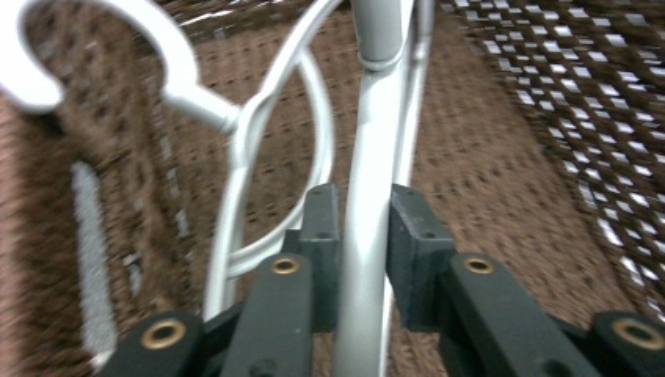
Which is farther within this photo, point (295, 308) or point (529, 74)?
point (529, 74)

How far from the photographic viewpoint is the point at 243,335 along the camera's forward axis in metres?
0.052

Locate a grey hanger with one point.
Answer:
(369, 157)

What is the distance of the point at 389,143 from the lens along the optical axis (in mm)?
107

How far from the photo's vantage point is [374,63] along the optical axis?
4.18 inches

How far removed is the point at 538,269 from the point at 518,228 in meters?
0.026

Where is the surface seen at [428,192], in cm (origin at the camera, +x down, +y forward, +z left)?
(0.3, 21.4, -6.2)

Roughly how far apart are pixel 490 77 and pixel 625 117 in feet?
0.305

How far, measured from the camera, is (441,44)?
0.857 feet

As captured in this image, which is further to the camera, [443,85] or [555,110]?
[443,85]

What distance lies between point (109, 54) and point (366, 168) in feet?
0.563

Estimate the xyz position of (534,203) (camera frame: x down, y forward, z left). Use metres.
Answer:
(0.010, 0.215, -0.130)

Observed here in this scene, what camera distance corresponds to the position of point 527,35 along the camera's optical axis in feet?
0.728

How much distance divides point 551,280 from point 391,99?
163 mm

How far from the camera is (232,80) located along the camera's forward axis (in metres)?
0.235

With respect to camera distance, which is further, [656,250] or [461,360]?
[656,250]

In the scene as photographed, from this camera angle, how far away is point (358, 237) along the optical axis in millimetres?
94

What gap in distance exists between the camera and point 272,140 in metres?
0.220
